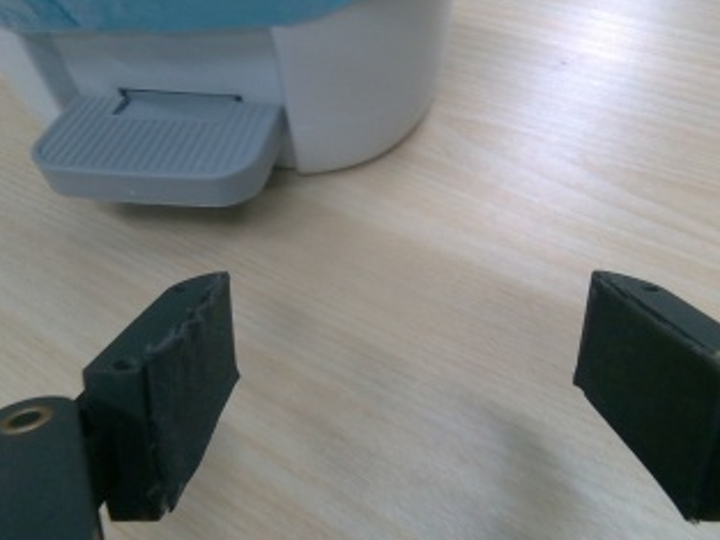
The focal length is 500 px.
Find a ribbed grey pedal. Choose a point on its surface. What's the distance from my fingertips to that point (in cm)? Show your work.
Where the fingertips would meet: pixel (399, 293), depth ~ 11.2 cm
Ribbed grey pedal: pixel (166, 148), depth ~ 14.1 cm
Forward = object depth - fingertip depth = 14.1 - 11.2 = 2.9 cm
Right of the fingertips ~ -6.4 cm
Down from the fingertips ~ -3.9 cm
Total distance = sqrt(forward**2 + right**2 + down**2) = sqrt(2.9**2 + (-6.4)**2 + (-3.9)**2) = 8.0 cm
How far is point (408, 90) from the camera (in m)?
0.16
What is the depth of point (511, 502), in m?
0.11
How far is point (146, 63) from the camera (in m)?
0.15
